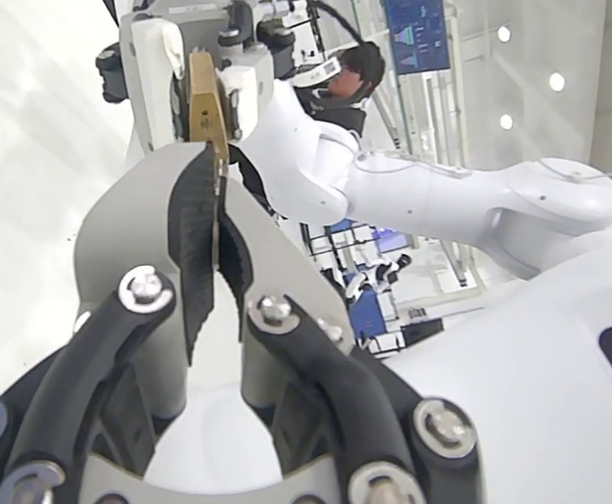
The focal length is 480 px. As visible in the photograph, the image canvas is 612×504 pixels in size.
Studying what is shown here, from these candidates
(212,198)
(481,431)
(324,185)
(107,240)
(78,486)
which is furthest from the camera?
(324,185)

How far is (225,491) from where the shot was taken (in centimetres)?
40.4

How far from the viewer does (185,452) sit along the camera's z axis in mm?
429

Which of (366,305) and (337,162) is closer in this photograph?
(337,162)

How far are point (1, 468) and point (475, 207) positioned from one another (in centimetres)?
55.2

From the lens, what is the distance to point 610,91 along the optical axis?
4837 mm

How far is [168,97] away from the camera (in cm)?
17.4

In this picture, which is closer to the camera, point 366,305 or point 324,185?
point 324,185

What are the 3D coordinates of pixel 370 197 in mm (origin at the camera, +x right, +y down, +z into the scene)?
(70, -60, 542)

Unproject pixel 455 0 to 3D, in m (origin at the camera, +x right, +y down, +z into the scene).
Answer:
(1.684, -2.786, 5.232)

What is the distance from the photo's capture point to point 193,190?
0.364 feet

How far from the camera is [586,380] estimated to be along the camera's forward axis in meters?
0.378

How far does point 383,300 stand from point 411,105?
2391 millimetres

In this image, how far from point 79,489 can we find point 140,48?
16.6 cm

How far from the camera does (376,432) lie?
0.243 feet

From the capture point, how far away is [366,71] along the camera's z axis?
2357 millimetres

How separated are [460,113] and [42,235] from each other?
615.0 centimetres

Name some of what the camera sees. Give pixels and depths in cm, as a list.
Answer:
- thin silver metal key (219, 213): 11.6 cm
